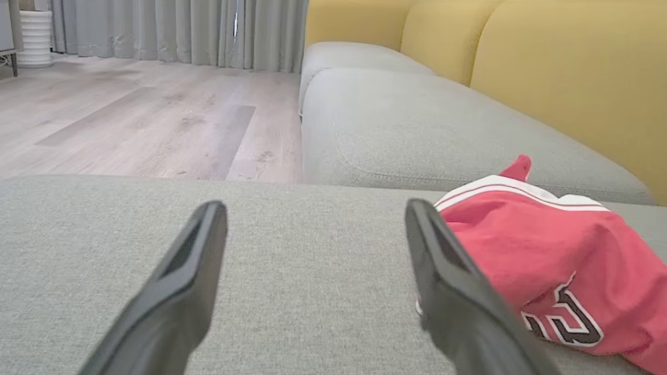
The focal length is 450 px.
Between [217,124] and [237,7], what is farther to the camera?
[237,7]

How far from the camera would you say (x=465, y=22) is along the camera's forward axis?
1.783 meters

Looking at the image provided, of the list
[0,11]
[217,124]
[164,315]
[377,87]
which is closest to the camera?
[164,315]

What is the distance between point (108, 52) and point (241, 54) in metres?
1.092

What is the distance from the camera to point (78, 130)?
1741 millimetres

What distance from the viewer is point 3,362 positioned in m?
0.225

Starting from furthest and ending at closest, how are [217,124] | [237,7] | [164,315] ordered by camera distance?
1. [237,7]
2. [217,124]
3. [164,315]

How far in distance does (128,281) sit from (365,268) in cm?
16.5

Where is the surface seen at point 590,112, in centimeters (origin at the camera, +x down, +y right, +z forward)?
(-16.6, 56.6, 100.5)

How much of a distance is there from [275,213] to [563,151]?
2.023 ft

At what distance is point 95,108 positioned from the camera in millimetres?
2076

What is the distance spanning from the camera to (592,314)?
26.6 cm

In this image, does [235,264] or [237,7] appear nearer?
[235,264]

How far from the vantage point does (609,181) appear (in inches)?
29.43

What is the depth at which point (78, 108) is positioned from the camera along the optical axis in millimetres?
2045

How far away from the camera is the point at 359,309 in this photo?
0.962 ft

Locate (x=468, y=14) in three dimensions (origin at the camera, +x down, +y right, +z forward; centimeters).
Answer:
(-69.0, 53.4, 178.7)

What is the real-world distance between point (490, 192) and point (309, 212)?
167mm

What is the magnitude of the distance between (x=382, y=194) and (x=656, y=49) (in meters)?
0.695

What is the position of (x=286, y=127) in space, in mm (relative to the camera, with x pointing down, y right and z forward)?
(-285, -226, 2117)

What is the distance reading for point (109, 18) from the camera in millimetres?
3459

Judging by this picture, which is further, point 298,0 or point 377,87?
point 298,0

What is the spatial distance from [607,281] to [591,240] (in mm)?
25
